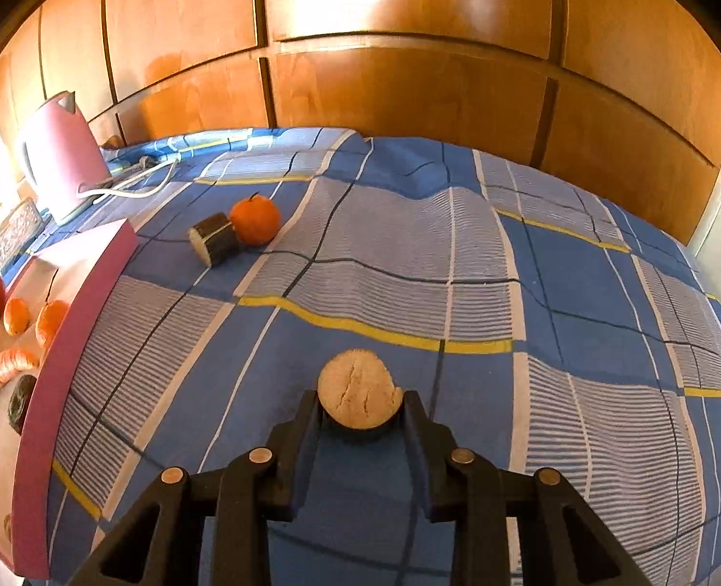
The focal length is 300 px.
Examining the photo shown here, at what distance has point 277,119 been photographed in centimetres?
39.4

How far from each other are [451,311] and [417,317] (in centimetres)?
2.1

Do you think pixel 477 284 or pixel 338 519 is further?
pixel 477 284

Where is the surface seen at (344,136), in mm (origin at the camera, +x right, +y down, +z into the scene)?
(-19, -191, 328)

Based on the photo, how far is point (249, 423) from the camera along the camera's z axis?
4.72 inches

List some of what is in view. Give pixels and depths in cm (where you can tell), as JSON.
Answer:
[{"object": "wooden panelled wall", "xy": [415, 88], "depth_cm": 32.2}, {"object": "pink kettle", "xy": [59, 149]}]

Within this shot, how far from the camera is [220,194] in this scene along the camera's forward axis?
0.285 metres

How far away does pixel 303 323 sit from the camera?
163 millimetres

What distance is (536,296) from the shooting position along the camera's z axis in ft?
0.539

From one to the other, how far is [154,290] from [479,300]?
0.225 meters

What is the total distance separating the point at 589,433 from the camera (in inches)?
4.03

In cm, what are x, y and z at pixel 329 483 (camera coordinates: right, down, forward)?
(-1.3, 7.6, 10.1)

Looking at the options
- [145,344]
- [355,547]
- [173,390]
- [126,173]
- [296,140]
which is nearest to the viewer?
[355,547]

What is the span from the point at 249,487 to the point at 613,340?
22.3cm

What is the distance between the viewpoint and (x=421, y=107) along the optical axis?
33.9cm

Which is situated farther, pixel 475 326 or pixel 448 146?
pixel 448 146

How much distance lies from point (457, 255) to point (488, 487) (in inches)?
6.38

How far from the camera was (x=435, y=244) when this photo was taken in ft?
0.689
